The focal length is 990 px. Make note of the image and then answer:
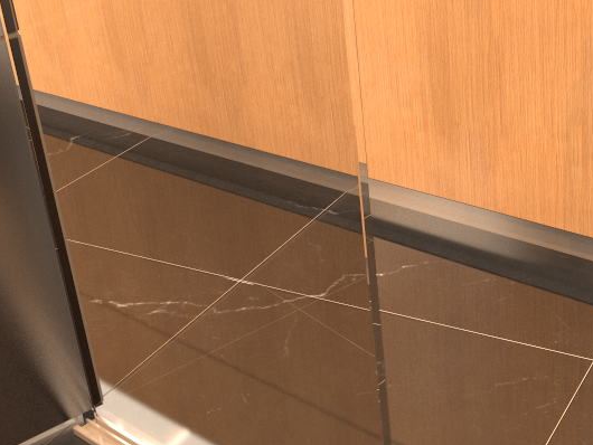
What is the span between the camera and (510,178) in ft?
8.96

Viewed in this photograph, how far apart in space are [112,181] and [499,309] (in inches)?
46.3

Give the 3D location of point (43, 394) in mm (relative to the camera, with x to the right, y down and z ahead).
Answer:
(-555, 376, 2186)

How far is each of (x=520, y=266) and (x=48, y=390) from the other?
131cm

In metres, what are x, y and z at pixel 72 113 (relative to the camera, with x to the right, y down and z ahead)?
(-0.41, -0.20, 1.82)

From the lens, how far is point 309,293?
5.07 ft

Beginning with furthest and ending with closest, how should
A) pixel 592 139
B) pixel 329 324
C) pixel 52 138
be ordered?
pixel 592 139 → pixel 52 138 → pixel 329 324

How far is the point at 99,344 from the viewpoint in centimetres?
212

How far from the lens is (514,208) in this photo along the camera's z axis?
9.08 feet

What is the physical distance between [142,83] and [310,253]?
408 millimetres

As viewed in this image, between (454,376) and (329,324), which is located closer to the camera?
(329,324)

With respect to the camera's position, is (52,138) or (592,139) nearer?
(52,138)

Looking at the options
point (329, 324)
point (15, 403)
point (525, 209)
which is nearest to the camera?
point (329, 324)

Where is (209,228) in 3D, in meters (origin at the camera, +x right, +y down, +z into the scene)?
(-0.15, 0.01, 1.66)

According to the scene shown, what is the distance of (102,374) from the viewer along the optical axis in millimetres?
2165

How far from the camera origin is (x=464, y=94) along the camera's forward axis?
2719mm

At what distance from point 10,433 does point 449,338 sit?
106 cm

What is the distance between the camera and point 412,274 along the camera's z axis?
2.76 metres

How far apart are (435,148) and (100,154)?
1312 millimetres

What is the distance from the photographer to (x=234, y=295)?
1691 mm

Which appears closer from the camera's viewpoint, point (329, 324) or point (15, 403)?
point (329, 324)

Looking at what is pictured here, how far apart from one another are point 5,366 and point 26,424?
160mm

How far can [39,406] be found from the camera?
2.19 m
